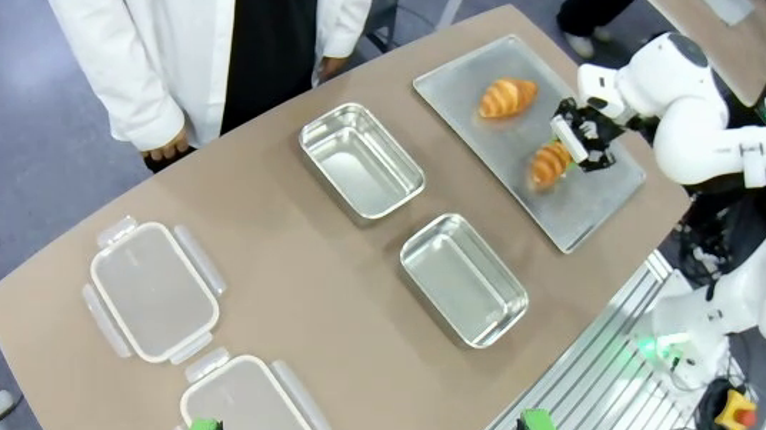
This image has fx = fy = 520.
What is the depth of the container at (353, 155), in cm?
82.0
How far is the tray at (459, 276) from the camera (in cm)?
76.2
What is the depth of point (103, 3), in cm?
52.9
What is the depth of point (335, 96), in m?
0.844
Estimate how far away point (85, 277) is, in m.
0.666
